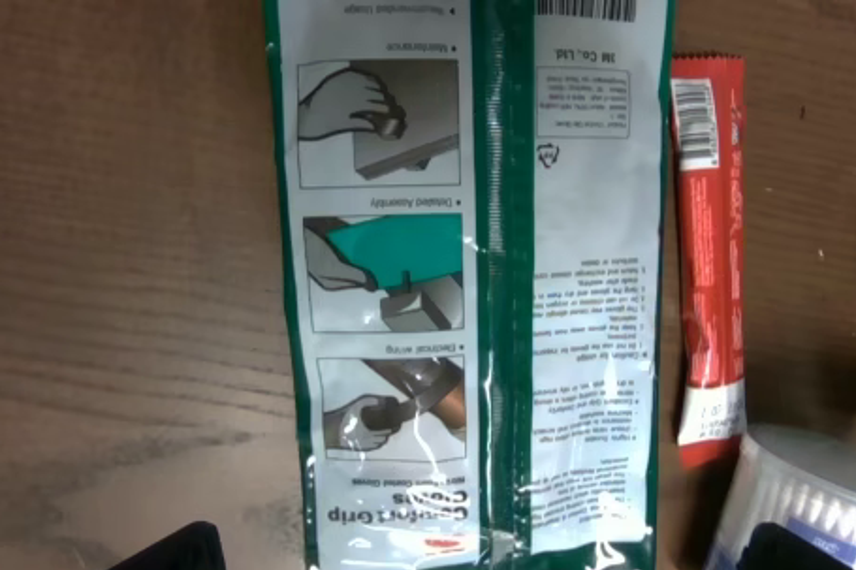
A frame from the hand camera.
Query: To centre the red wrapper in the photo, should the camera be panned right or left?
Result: Right
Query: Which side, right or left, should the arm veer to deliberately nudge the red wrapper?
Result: Right
